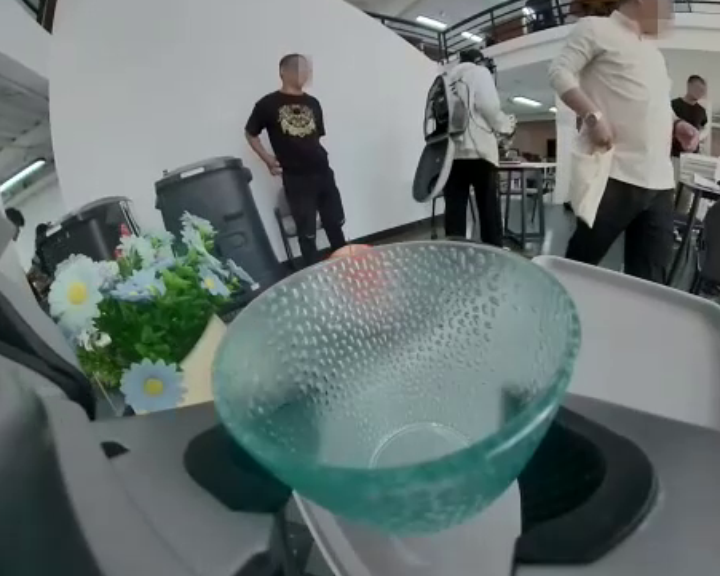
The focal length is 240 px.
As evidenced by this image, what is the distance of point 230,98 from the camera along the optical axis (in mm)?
1482

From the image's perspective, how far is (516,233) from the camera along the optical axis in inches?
74.90

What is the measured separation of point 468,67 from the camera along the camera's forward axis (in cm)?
103.4

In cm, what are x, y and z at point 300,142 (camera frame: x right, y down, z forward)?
(-39.2, -88.1, 135.3)

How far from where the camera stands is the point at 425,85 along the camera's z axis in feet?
7.313

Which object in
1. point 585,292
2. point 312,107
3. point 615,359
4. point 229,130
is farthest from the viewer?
point 229,130

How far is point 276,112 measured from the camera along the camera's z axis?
4.060ft

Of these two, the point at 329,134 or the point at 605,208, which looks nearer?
the point at 605,208

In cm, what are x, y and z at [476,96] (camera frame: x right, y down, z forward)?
(63.9, -112.5, 105.2)

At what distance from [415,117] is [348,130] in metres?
0.906

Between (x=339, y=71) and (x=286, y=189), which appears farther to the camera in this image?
(x=339, y=71)

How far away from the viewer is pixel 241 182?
1.314 metres

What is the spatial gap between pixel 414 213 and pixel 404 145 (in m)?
0.778

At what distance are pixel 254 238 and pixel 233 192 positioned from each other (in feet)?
0.972

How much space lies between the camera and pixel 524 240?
166.6 centimetres

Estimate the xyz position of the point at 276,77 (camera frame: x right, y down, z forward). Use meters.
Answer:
(-0.757, -1.679, 1.566)

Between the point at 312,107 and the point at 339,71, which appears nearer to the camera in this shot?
the point at 312,107

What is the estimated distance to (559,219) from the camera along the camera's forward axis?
7.259 feet

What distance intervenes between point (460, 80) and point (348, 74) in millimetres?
1292

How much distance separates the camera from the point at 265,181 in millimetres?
1852

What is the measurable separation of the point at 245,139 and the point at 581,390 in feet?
7.344

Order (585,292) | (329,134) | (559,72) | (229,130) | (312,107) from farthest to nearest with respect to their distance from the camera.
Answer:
1. (329,134)
2. (229,130)
3. (312,107)
4. (559,72)
5. (585,292)

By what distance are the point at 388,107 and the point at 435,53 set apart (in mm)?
3283
